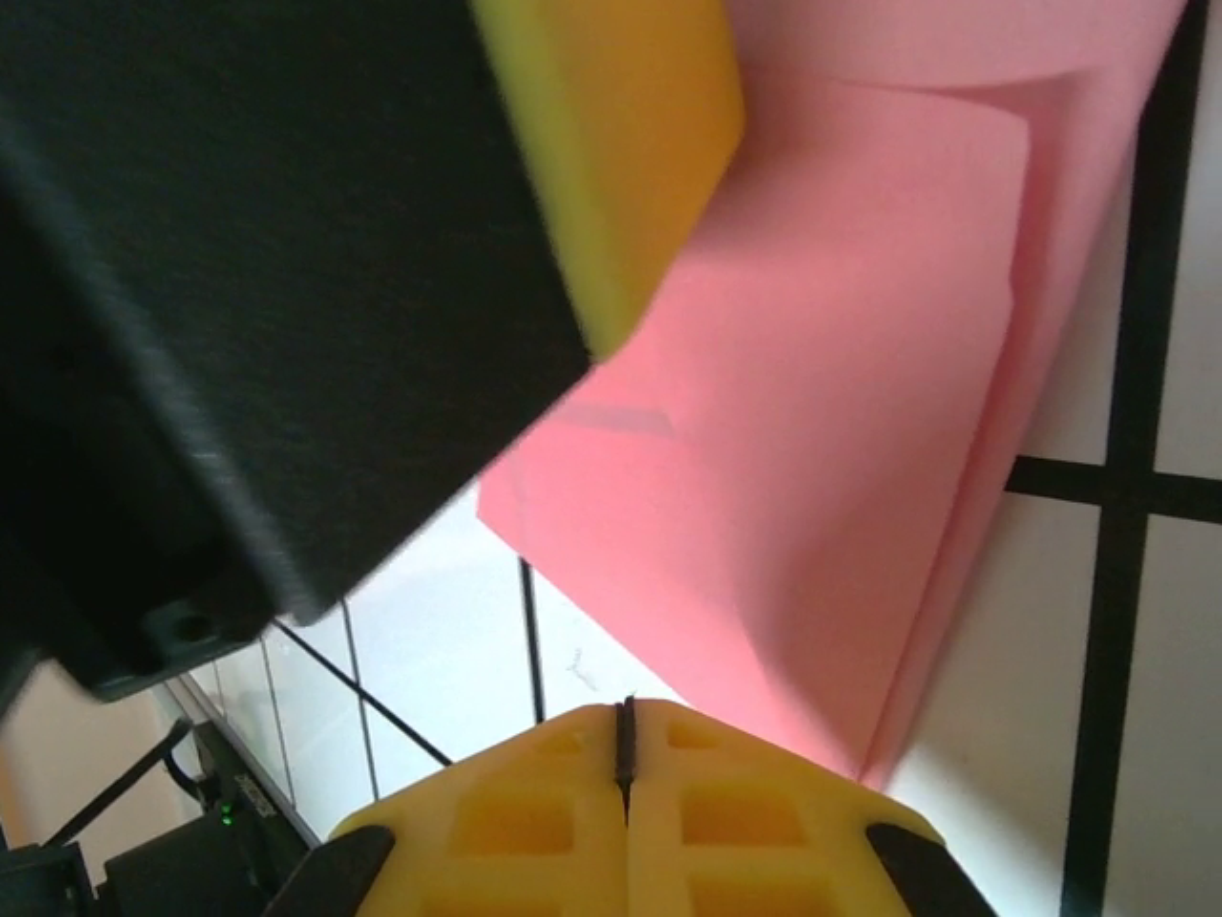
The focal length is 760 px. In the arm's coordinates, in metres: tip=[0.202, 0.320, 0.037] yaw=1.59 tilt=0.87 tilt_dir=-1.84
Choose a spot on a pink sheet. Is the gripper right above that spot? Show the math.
Pink sheet: pixel (760, 495)
Going straight down, the gripper lands at: (759, 672)
Error right in the picture ≈ 0.000 m
Error up in the picture ≈ 0.027 m
Picture right, in the arm's axes = (cos(yaw), sin(yaw)) = (cos(1.59), sin(1.59)) = (-0.019, 1.000)
Picture up, in the arm's axes = (-sin(yaw), cos(yaw)) = (-1.000, -0.019)
Move = error right · picture right + error up · picture up = 0.000 · (-0.019, 1.000) + 0.027 · (-1.000, -0.019) = (-0.027, -0.001) m
New position = tip + move = (0.202, 0.320) + (-0.027, -0.001) = (0.175, 0.319) m
Distance to move = √((-0.027)² + (-0.001)²) = 0.027 m
Lined up (within 0.02 m)? 0.027 ≥ 0.02, so no
